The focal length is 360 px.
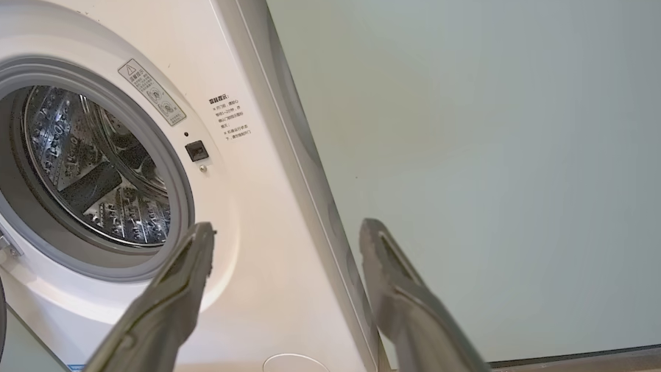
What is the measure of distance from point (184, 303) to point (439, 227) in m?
0.378

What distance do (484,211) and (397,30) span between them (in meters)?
0.213

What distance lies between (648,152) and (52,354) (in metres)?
0.972

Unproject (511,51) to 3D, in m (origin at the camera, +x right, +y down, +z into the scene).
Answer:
(0.155, -0.117, 0.325)

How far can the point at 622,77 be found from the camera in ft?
1.093

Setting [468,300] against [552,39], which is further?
[468,300]

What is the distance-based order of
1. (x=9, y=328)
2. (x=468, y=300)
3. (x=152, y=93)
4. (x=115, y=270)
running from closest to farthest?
(x=152, y=93)
(x=468, y=300)
(x=115, y=270)
(x=9, y=328)

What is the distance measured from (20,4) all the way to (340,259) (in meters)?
0.458

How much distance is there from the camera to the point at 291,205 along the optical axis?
1.345ft

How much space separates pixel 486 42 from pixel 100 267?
0.590 m

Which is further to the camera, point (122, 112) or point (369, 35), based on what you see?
point (122, 112)

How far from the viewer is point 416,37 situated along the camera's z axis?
1.053 ft

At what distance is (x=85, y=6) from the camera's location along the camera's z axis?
31.1cm

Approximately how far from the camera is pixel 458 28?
317 millimetres

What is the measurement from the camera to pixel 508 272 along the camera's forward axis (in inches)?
17.67

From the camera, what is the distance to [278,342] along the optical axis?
0.539m

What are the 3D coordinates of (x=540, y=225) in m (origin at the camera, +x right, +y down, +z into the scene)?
(0.222, 0.042, 0.413)

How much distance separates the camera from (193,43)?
0.323 meters

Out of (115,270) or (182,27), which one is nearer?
(182,27)

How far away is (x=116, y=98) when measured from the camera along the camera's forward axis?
37.1 centimetres

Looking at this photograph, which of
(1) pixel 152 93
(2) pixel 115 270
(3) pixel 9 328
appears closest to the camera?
(1) pixel 152 93

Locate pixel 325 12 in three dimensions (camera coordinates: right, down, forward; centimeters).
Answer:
(-0.4, -15.2, 31.2)

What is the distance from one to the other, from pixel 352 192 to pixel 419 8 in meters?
0.191
